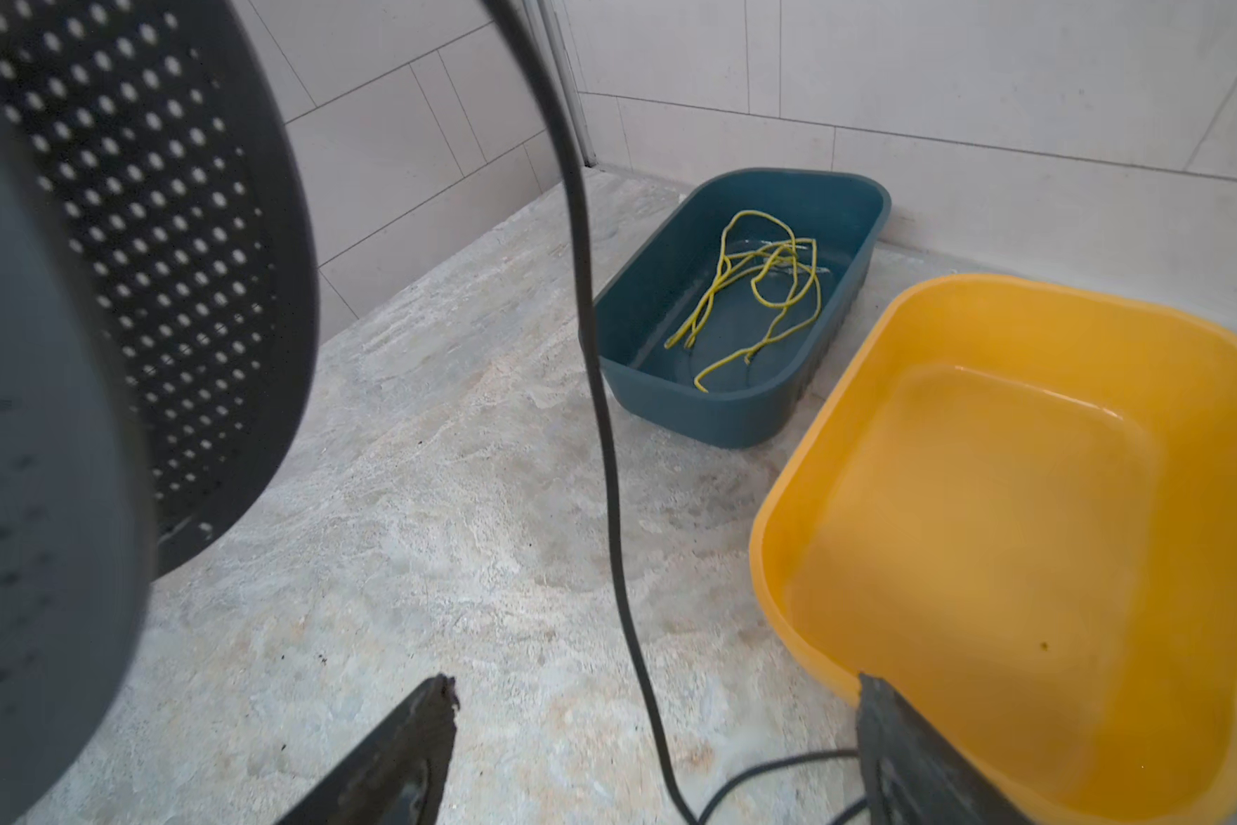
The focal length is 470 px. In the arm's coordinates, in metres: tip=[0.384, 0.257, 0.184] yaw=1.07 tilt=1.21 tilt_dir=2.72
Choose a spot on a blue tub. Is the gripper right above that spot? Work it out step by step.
Blue tub: pixel (700, 412)
Spot straight below the gripper: (719, 813)
Error right in the picture ≈ 0.012 m, ignoring height (the point only appears left of the landing spot because of the viewpoint)
Error up in the picture ≈ 0.180 m
Picture right, in the arm's axes = (cos(yaw), sin(yaw)) = (cos(1.07), sin(1.07)) = (0.480, 0.877)
Picture up, in the arm's axes = (-sin(yaw), cos(yaw)) = (-0.877, 0.480)
Move = error right * picture right + error up * picture up = 0.012 * (0.480, 0.877) + 0.180 * (-0.877, 0.480) = (-0.152, 0.097) m
New position = tip + move = (0.384, 0.257) + (-0.152, 0.097) = (0.232, 0.354) m
Distance to move = sqrt((-0.152)^2 + 0.097^2) = 0.180 m
Lined up (within 0.02 m)? 0.180 >= 0.02, so no
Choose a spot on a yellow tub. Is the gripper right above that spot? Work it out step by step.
Yellow tub: pixel (817, 522)
Spot straight below the gripper: (719, 813)
Error right in the picture ≈ 0.071 m
Error up in the picture ≈ 0.125 m
Picture right, in the arm's axes = (cos(yaw), sin(yaw)) = (cos(1.07), sin(1.07)) = (0.480, 0.877)
Picture up, in the arm's axes = (-sin(yaw), cos(yaw)) = (-0.877, 0.480)
Move = error right * picture right + error up * picture up = 0.071 * (0.480, 0.877) + 0.125 * (-0.877, 0.480) = (-0.076, 0.122) m
New position = tip + move = (0.384, 0.257) + (-0.076, 0.122) = (0.308, 0.379) m
Distance to move = sqrt((-0.076)^2 + 0.122^2) = 0.144 m
Lined up (within 0.02 m)? 0.144 >= 0.02, so no
